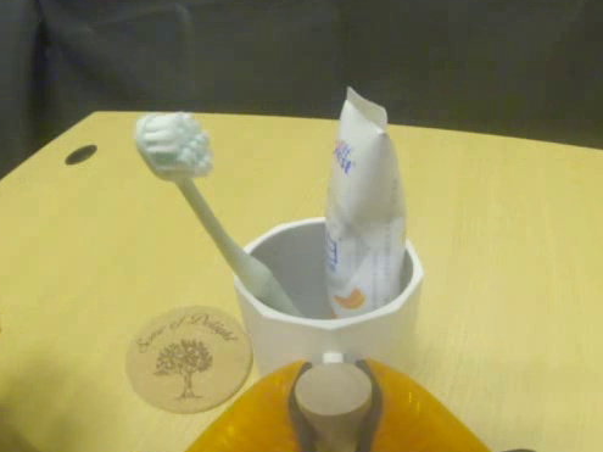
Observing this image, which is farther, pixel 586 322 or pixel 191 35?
pixel 191 35

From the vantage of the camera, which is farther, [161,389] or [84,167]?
[84,167]

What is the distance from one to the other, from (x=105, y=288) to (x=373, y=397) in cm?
28.4

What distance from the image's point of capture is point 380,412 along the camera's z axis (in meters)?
0.104

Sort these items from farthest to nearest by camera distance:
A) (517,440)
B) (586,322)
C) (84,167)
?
(84,167)
(586,322)
(517,440)

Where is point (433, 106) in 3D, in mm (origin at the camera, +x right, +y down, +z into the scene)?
(185, -191, 507)

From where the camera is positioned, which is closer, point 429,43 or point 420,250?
point 420,250

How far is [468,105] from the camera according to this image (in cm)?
47.9

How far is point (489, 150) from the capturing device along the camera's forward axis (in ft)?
1.336

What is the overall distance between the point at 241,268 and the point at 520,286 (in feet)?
0.709

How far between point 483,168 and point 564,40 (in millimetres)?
229

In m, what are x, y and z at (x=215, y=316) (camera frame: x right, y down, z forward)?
(-0.063, 0.075, 0.274)

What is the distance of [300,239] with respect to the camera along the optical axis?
202 millimetres

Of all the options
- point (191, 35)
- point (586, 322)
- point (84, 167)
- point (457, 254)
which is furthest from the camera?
point (191, 35)

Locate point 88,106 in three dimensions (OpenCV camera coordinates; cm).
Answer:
(-51.8, -31.0, 79.7)

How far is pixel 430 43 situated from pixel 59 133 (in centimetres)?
88.3

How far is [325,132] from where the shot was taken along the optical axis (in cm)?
49.3

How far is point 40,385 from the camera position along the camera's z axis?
23.8 cm

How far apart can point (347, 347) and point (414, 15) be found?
1.585 ft

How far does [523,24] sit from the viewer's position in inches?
14.33

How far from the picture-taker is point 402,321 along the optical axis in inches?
5.82

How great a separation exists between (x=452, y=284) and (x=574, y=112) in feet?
1.160

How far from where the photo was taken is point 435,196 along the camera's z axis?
14.05 inches
